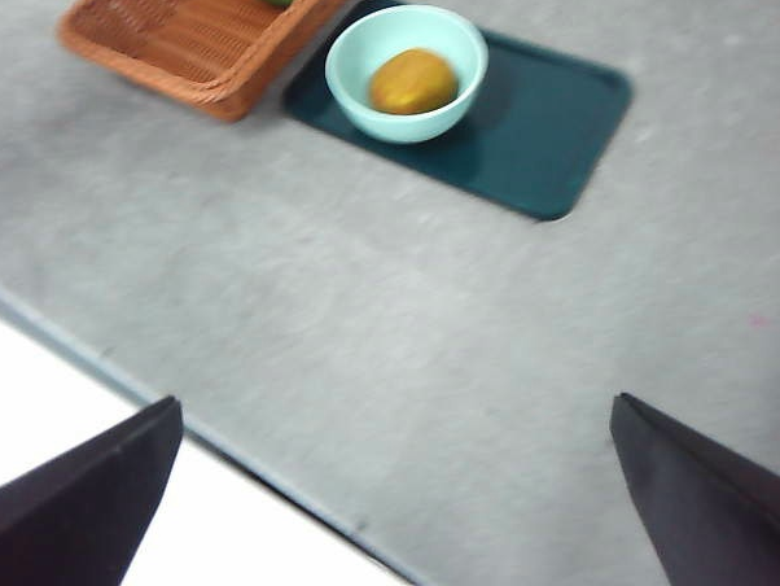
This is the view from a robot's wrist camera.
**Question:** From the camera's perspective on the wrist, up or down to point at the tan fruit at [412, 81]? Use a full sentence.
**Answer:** To be aimed dead at the tan fruit at [412, 81], I should move in my camera view up.

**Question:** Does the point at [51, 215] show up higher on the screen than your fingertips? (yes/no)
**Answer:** Yes.

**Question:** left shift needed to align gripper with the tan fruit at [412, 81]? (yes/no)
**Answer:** No.

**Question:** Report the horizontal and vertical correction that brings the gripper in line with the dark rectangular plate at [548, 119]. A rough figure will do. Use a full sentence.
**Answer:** In the wrist camera view, aligning the jaws with the dark rectangular plate at [548, 119] takes a move of 0.12 m to the right and 0.02 m up.

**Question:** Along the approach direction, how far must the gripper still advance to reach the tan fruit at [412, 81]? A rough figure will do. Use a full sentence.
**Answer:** The tan fruit at [412, 81] lies ahead of the gripper tips, along the gripper axis, by 0.37 m.

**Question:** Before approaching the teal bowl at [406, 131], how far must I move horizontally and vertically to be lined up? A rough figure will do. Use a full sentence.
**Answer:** Aiming the tool tip at the teal bowl at [406, 131] without moving forward requires 0.01 m to the right and 0.01 m up.

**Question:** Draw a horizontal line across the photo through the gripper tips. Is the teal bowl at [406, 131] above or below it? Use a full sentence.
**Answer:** The teal bowl at [406, 131] appears above the gripper tips in the photo.

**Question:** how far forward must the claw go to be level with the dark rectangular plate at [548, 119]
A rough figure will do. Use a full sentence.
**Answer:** Along the gripper's pointing direction, the dark rectangular plate at [548, 119] lies ahead of the fingertips by 0.39 m.

